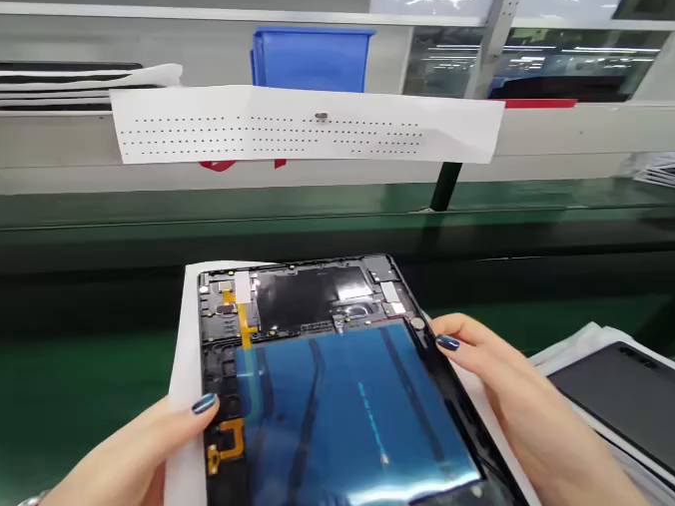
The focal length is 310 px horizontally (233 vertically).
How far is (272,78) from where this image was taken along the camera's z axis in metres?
0.48

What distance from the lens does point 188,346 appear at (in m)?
0.20

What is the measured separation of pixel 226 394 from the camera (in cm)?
18.7

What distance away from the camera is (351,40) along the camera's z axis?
1.565 ft

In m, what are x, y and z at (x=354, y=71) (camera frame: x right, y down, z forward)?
(0.030, -0.428, 0.510)

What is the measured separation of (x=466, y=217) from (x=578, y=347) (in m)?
0.85

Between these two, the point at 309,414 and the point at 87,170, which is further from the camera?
the point at 87,170

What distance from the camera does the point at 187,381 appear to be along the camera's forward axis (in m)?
0.18

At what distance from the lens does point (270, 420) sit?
0.19m

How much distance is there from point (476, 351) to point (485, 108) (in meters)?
0.24

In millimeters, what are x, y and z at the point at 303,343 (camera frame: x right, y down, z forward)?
(-24, 78, 215)

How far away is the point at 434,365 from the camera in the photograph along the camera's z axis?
0.756 ft

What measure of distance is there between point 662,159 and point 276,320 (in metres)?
2.52

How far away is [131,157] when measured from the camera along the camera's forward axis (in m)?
0.19

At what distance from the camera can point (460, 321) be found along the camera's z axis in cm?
26.4

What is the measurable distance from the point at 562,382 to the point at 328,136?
46.1cm

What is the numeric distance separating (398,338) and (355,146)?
0.19m

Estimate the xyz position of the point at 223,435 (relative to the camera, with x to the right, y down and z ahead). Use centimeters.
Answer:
(-6.2, 12.8, 17.7)

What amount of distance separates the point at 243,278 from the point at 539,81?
88.5 cm
